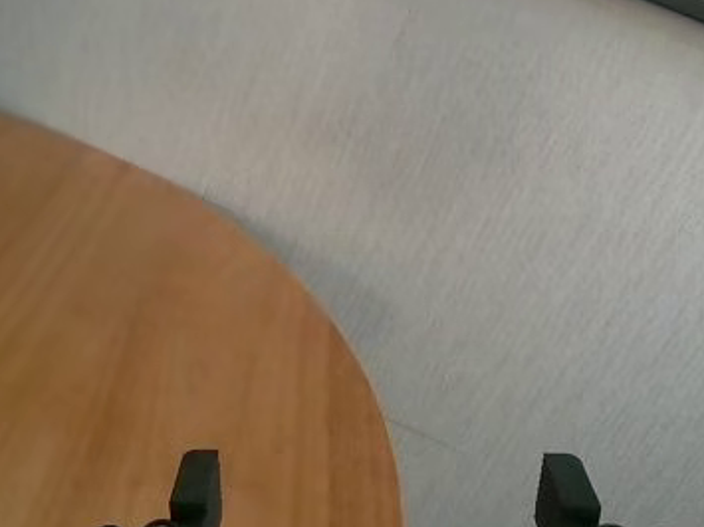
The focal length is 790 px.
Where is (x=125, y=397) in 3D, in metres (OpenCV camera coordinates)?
(-0.108, 0.064, 0.371)

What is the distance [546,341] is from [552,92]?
180 mm

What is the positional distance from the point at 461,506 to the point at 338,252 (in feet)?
0.783

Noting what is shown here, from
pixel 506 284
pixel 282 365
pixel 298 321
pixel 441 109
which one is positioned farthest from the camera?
pixel 506 284

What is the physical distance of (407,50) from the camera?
511mm

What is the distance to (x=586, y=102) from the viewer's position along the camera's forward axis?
0.498 m

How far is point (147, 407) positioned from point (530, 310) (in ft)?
0.976

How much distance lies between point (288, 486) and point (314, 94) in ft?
0.928

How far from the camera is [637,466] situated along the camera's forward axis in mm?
591

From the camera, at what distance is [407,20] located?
19.84 inches

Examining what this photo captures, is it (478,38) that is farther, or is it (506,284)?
(506,284)

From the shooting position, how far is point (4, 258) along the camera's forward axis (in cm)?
43.2

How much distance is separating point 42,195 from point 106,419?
8.24 inches

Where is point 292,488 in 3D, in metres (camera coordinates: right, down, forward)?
(-0.027, 0.103, 0.358)

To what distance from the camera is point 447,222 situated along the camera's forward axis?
1.810 feet

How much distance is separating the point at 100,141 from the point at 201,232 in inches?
4.98

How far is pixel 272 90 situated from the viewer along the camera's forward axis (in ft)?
1.783

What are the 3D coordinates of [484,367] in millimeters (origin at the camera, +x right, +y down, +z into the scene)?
(99, 78, 589)

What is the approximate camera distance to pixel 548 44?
0.489 meters

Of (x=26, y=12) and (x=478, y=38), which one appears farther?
(x=26, y=12)

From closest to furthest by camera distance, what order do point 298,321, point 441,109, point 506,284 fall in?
point 298,321 → point 441,109 → point 506,284

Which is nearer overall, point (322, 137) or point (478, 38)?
point (478, 38)

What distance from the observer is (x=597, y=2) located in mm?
473
